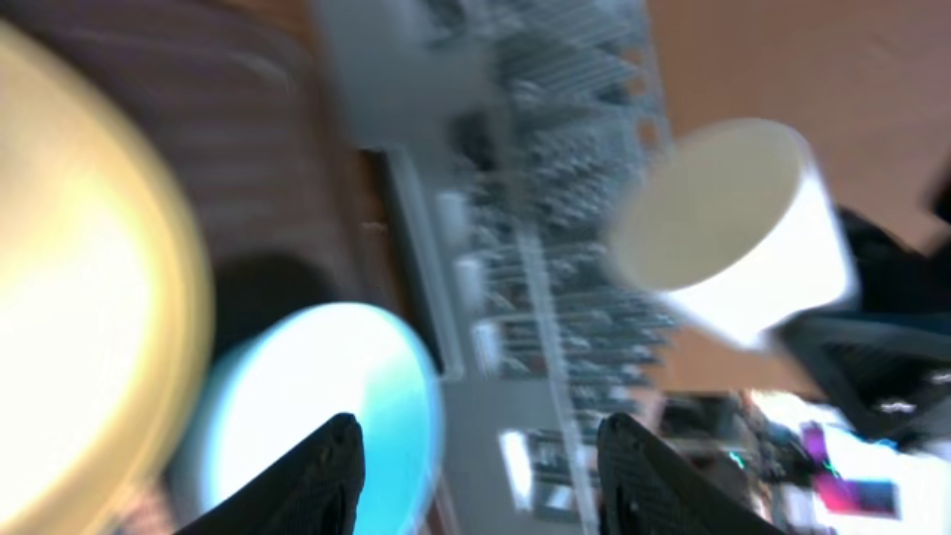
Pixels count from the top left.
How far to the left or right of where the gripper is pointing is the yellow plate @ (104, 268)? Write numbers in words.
Left five inches
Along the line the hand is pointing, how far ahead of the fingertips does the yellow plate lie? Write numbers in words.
Three inches
